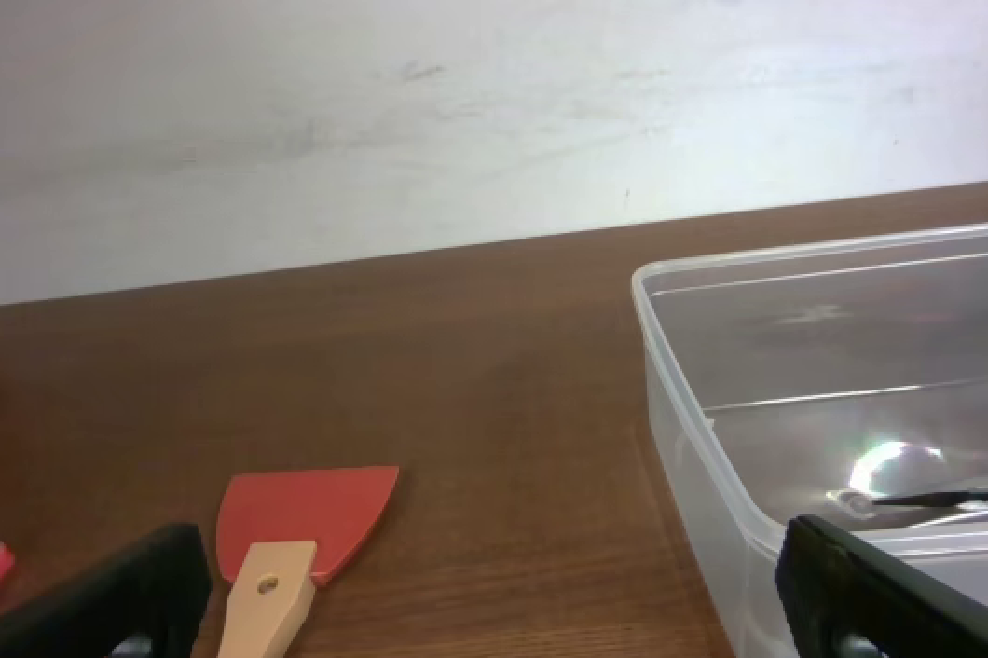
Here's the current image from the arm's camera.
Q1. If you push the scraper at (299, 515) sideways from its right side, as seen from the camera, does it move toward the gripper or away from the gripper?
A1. Away from the gripper.

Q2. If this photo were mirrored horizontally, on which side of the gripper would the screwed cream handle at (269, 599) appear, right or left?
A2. Right.

